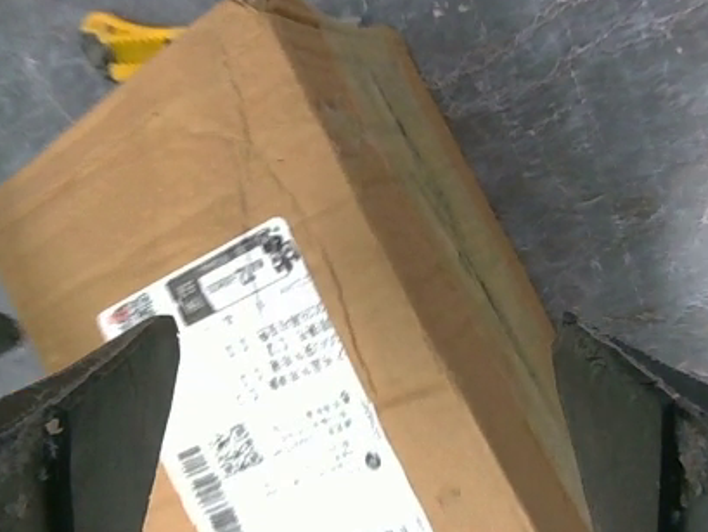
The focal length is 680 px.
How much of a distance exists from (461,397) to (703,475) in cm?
9.9

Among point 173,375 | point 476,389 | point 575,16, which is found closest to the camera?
point 173,375

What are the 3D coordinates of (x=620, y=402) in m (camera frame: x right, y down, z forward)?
(0.044, 0.023, 0.111)

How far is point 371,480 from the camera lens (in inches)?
7.69

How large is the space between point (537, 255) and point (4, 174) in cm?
29.8

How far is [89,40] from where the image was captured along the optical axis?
1.127 feet

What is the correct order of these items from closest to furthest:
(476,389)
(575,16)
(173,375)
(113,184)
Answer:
(173,375)
(476,389)
(113,184)
(575,16)

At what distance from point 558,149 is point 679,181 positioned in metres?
0.046

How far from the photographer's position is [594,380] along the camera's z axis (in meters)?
0.123

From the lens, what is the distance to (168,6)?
0.321 m

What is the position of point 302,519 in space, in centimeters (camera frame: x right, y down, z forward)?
(-1.6, 7.6, 20.6)

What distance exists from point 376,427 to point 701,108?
6.51 inches

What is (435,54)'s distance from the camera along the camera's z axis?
27.5 centimetres

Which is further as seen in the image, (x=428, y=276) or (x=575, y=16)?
(x=575, y=16)

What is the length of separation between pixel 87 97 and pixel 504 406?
0.271 meters

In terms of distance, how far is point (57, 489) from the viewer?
0.094 metres

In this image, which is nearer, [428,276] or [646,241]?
[428,276]

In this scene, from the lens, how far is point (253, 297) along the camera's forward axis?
200 mm

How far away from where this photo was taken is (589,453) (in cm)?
12.6

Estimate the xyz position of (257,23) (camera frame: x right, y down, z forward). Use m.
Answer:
(-0.026, -0.065, 0.179)

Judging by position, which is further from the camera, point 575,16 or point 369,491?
point 575,16

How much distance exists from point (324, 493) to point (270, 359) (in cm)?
4.3

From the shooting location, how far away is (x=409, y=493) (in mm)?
191
